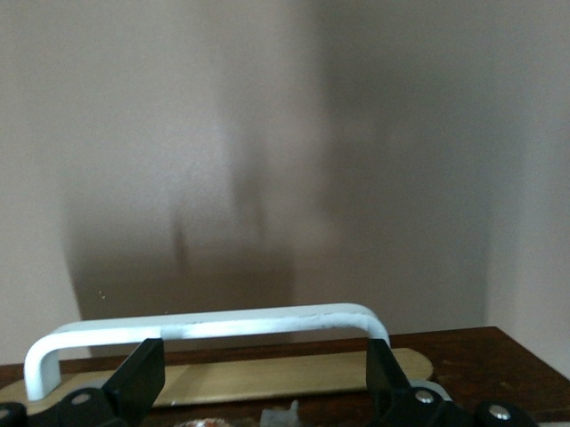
wrist-cam fingertip alignment to the handle = 10.4 centimeters left and 1.2 centimeters down
